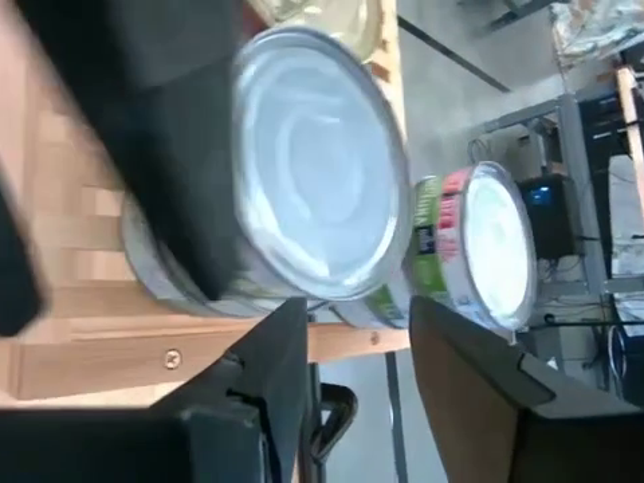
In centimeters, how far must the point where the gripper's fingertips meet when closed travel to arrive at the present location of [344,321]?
16.8

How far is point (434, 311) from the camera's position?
92 mm

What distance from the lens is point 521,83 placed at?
3396 millimetres

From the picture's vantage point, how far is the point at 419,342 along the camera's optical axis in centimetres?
10.0

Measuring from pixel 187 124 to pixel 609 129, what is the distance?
2990 millimetres

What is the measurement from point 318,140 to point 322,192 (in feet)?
0.058

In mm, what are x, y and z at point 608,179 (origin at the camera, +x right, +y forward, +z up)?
(1623, 2484, 354)

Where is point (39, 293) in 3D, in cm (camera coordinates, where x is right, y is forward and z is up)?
(-6.1, 9.3, -1.1)

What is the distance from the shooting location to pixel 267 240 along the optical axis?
129 millimetres

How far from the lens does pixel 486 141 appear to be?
9.133ft

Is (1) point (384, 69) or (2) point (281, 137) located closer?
(2) point (281, 137)

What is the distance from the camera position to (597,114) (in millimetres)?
2530

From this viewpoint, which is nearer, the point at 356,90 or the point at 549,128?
the point at 356,90

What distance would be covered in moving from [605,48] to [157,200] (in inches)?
184.40

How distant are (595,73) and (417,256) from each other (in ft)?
14.779

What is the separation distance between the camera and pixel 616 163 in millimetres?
2469

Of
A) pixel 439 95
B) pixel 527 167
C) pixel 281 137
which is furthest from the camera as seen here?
pixel 527 167

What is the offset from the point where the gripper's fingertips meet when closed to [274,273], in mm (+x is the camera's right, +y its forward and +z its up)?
(-23, 25, 9)

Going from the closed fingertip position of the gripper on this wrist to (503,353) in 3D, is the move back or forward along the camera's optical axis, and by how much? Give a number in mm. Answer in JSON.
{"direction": "back", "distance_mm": 38}

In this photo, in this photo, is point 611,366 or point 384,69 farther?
point 611,366

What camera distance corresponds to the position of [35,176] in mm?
170

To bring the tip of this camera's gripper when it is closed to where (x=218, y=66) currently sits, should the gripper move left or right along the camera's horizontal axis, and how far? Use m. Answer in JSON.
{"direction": "left", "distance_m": 0.024}

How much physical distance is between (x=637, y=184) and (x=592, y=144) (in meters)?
0.400

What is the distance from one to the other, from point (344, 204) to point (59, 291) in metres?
0.118

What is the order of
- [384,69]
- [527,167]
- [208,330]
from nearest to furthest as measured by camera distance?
[208,330] < [384,69] < [527,167]

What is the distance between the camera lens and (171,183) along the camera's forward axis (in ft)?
0.203

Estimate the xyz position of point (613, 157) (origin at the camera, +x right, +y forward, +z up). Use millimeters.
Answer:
(1650, 2478, 474)
